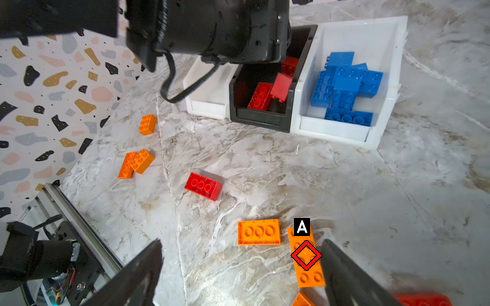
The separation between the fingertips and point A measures 6.6 inches.
